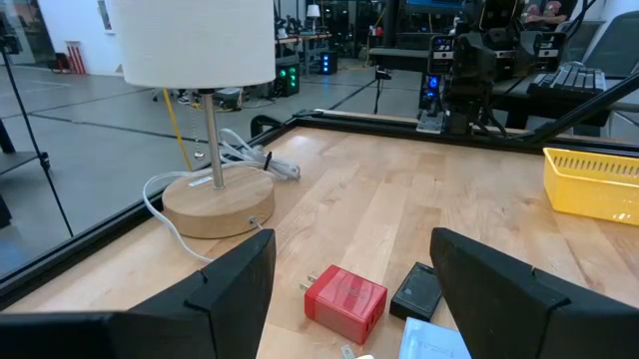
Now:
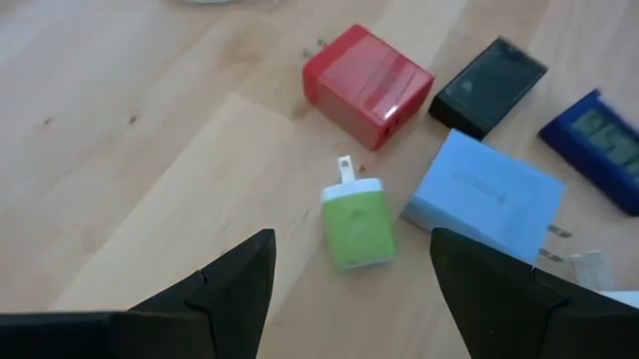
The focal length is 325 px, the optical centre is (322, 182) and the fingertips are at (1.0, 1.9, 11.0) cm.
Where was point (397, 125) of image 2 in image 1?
[372, 323]
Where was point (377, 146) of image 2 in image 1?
[363, 340]
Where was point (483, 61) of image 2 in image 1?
[412, 275]
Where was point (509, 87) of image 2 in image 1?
[433, 288]
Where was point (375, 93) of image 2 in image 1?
[354, 302]
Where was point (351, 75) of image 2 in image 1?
[336, 294]
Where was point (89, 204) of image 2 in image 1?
out of view
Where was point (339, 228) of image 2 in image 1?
out of view
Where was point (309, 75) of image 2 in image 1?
[308, 298]
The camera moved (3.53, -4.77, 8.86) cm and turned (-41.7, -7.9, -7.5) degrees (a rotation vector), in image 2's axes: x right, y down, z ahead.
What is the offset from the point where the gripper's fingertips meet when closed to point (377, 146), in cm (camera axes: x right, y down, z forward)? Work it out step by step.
Same point in image 1: (363, 340)
Lens distortion: small
Without the rotation = (363, 340) rotated by (41.7, 7.9, 7.5) degrees = (402, 98)
Parallax in y = 98 - 146 = -48 px
Pixels from centre = 98 - 182 = -84 px
Depth = (focal length * move down - pixels from centre * move ahead) / parallax = (325 * (-4.77) - (-84) * 8.86) / (-48) = (-1550.25 - (-744.24)) / (-48) = -806.01 / (-48) = 16.8 cm
Right of the camera = (x - centre x) * depth / focal length = (377 - 322) * 16.8 / 325 = 2.8 cm
Down from the camera = (y - centre y) * depth / focal length = (146 - 182) * 16.8 / 325 = -1.9 cm
From the fingertips = (right, down, depth) - fingertips = (2.8, -1.9, 16.8) - (1.0, 1.9, 11.0) = (1.8, -3.8, 5.8) cm
Between the fingers? no
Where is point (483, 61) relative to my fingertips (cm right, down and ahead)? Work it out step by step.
Same point in image 1: (412, 275)
Lens distortion: small, but the shift is too small to rely on once the turn is undone
Depth ≈ 18.3 cm
Right of the camera ≈ 9.2 cm
Down from the camera ≈ -6.9 cm
From the fingertips = (right, down, depth) - fingertips = (9.2, -6.9, 18.3) - (1.0, 1.9, 11.0) = (8.2, -8.8, 7.3) cm
Between the fingers? no
